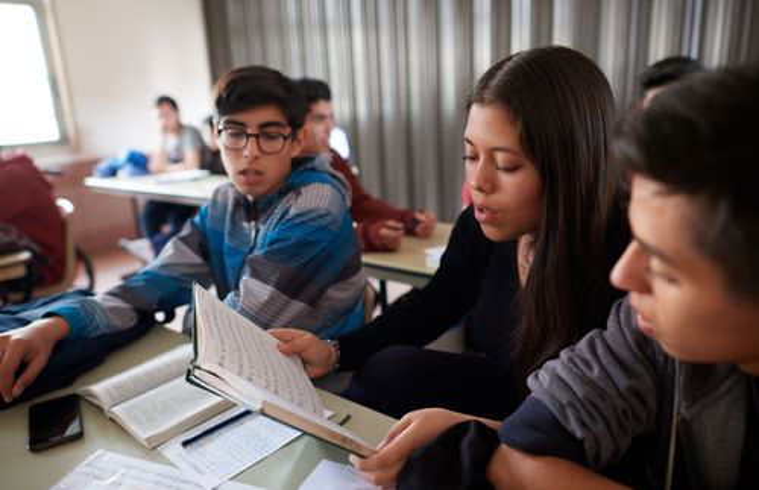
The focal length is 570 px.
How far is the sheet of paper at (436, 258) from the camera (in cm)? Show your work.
Edges: (435, 246), (435, 268)
True size across the line of sight ≈ 7.8 cm
Size in the image = 268 - 246 = 22 px
Depth = focal length × true size / size in the image = 570 × 7.8 / 22 = 202.1 cm
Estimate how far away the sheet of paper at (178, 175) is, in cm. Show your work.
Edges: (154, 179), (211, 173)
True size across the line of sight ≈ 37.8 cm
Size in the image = √((211 - 154)² + (179 - 173)²) = 57 px
Depth = focal length × true size / size in the image = 570 × 37.8 / 57 = 378.0 cm
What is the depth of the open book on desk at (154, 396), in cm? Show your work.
Edges: (87, 400), (190, 345)
True size across the line of sight ≈ 20.4 cm
Size in the image = √((190 - 87)² + (400 - 345)²) = 117 px
Depth = focal length × true size / size in the image = 570 × 20.4 / 117 = 99.4 cm
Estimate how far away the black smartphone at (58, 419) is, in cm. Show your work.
Edges: (77, 394), (30, 451)
True size across the line of sight ≈ 12.1 cm
Size in the image = √((77 - 30)² + (451 - 394)²) = 74 px
Depth = focal length × true size / size in the image = 570 × 12.1 / 74 = 93.2 cm
